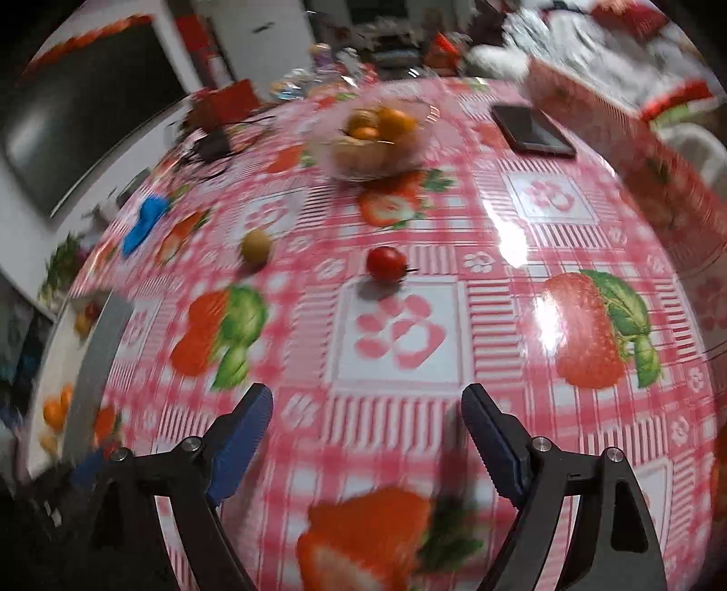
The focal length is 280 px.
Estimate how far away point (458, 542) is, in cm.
8.7
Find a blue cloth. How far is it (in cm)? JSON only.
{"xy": [155, 206], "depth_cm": 32.1}
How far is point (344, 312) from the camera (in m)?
0.163
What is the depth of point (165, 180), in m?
0.429
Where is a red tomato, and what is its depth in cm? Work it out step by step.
Pixel: (385, 261)
Endpoints: (366, 264), (406, 264)
Apparent size = 406 - 366 = 40 px
Actual size ≈ 2.3 cm
Distance = focal length × actual size / apparent size = 280 × 2.3 / 40 = 16.1 cm
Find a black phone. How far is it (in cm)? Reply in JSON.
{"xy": [526, 128], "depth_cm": 23.8}
